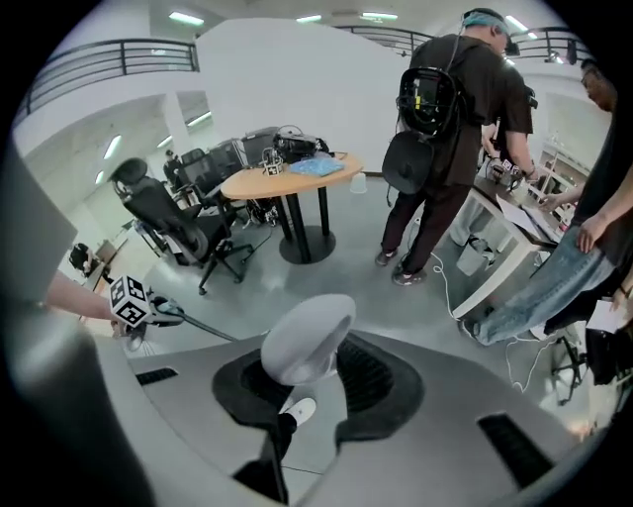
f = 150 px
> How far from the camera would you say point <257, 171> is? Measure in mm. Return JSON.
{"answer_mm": 978}
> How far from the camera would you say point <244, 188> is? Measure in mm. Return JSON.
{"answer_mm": 746}
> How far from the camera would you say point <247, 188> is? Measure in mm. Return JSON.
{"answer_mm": 735}
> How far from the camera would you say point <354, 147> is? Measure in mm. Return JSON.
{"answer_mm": 2363}
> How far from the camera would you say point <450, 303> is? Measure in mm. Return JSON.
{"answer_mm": 900}
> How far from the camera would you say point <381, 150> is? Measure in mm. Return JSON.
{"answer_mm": 2318}
